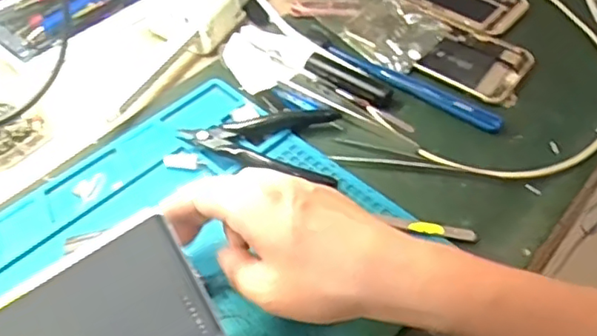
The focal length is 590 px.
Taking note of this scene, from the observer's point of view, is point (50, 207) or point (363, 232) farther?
point (50, 207)

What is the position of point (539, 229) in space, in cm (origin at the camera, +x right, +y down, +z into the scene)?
(16.4, 4.1, 40.1)

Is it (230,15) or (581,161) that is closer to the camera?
(581,161)

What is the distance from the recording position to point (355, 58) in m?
0.51

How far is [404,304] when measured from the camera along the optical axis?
283 millimetres

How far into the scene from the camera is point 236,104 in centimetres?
47.4

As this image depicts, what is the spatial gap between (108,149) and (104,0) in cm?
19.8

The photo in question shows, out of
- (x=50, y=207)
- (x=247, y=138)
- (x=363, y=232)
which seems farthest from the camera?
(x=247, y=138)

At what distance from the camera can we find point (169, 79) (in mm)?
503

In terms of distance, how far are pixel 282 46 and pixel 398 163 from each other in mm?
158

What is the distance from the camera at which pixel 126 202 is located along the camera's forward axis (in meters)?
0.41

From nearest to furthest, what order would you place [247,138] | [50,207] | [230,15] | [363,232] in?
1. [363,232]
2. [50,207]
3. [247,138]
4. [230,15]

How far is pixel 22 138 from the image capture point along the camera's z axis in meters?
0.45

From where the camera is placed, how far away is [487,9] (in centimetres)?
56.4

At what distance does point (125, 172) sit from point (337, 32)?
228 millimetres

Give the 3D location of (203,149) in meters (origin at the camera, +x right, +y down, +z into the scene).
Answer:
(-0.070, -0.014, 0.436)

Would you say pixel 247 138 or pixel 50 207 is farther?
pixel 247 138

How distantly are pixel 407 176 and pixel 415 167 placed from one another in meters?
0.01

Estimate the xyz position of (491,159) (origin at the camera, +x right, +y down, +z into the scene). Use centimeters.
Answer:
(14.5, -0.6, 44.6)

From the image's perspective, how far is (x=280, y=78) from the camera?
49.7 centimetres

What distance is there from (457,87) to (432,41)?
5.5cm

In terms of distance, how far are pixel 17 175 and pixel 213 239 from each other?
0.574 feet

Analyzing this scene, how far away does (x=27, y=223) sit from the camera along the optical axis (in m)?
0.40
